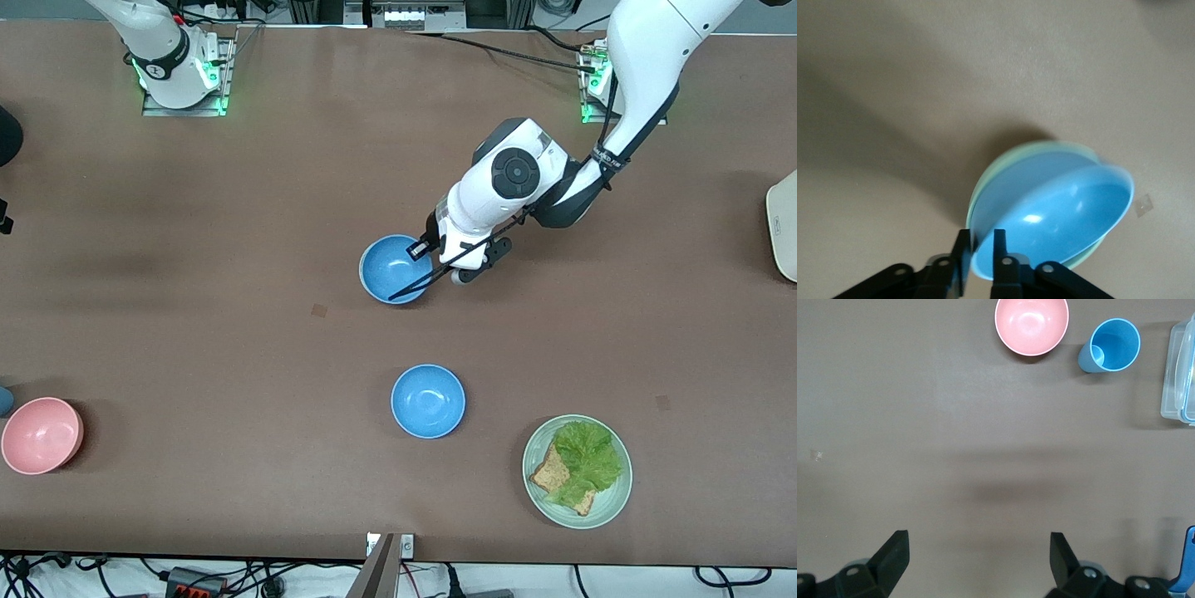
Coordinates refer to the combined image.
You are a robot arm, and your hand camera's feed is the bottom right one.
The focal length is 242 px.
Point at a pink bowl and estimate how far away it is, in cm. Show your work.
Pixel: (1032, 324)
Edges: (996, 327), (1067, 327)
Span in pixels = 1067 - 996 = 71 px
Real span ≈ 13.0 cm
Distance from the camera = focal length · real span / span in pixels = 242 · 13.0 / 71 = 44.3 cm
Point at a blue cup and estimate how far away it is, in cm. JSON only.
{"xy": [1111, 346], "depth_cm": 45.9}
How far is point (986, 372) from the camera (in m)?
0.504
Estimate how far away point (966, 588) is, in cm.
58.5
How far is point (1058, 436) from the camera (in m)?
0.524
